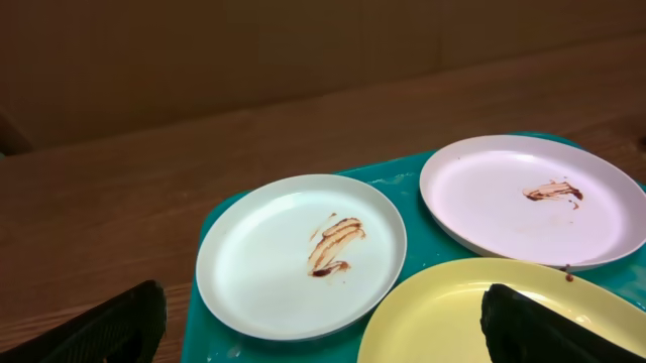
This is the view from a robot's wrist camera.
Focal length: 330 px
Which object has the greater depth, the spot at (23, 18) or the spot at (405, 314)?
spot at (23, 18)
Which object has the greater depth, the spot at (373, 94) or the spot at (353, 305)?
spot at (373, 94)
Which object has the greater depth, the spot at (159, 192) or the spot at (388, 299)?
spot at (159, 192)
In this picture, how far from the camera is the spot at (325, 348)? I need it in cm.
23.0
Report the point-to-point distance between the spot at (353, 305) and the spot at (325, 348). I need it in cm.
3.8
